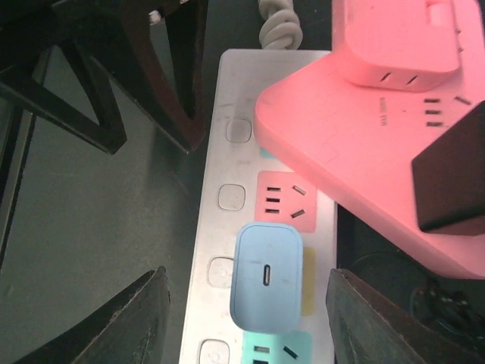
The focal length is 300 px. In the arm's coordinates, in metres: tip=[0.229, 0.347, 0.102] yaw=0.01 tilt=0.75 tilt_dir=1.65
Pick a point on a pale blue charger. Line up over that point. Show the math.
Pale blue charger: at (268, 257)
Where the gripper would land: (251, 283)
Offset right in the picture ≈ 0.007 m
Offset up in the picture ≈ 0.010 m
Picture right, in the arm's axes = (cos(yaw), sin(yaw)) = (cos(0.01), sin(0.01)) = (1.000, 0.010)
Picture up, in the arm's axes = (-sin(yaw), cos(yaw)) = (-0.010, 1.000)
Move = offset right * picture right + offset up * picture up = 0.007 * (1.000, 0.010) + 0.010 * (-0.010, 1.000) = (0.007, 0.010) m
New position = tip + move = (0.229, 0.347) + (0.007, 0.010) = (0.236, 0.357) m
Distance to move = sqrt(0.007^2 + 0.010^2) = 0.012 m
Lined up to begin with (within 0.02 m)? 0.012 < 0.02, so yes
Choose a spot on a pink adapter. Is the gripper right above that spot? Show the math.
Pink adapter: at (349, 120)
Where the gripper would land: (251, 283)
Offset right in the picture ≈ 0.048 m
Offset up in the picture ≈ 0.075 m
Picture right, in the arm's axes = (cos(yaw), sin(yaw)) = (cos(0.01), sin(0.01)) = (1.000, 0.010)
Picture up, in the arm's axes = (-sin(yaw), cos(yaw)) = (-0.010, 1.000)
Move = offset right * picture right + offset up * picture up = 0.048 * (1.000, 0.010) + 0.075 * (-0.010, 1.000) = (0.047, 0.075) m
New position = tip + move = (0.229, 0.347) + (0.047, 0.075) = (0.276, 0.422) m
Distance to move = sqrt(0.047^2 + 0.075^2) = 0.089 m
Lined up (within 0.02 m)? 0.089 >= 0.02, so no
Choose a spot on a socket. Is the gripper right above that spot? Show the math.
Socket: at (285, 196)
Where the gripper would land: (251, 283)
Offset right in the picture ≈ 0.017 m
Offset up in the picture ≈ 0.045 m
Picture right, in the arm's axes = (cos(yaw), sin(yaw)) = (cos(0.01), sin(0.01)) = (1.000, 0.010)
Picture up, in the arm's axes = (-sin(yaw), cos(yaw)) = (-0.010, 1.000)
Move = offset right * picture right + offset up * picture up = 0.017 * (1.000, 0.010) + 0.045 * (-0.010, 1.000) = (0.017, 0.045) m
New position = tip + move = (0.229, 0.347) + (0.017, 0.045) = (0.246, 0.392) m
Distance to move = sqrt(0.017^2 + 0.045^2) = 0.048 m
Lined up (within 0.02 m)? 0.048 >= 0.02, so no
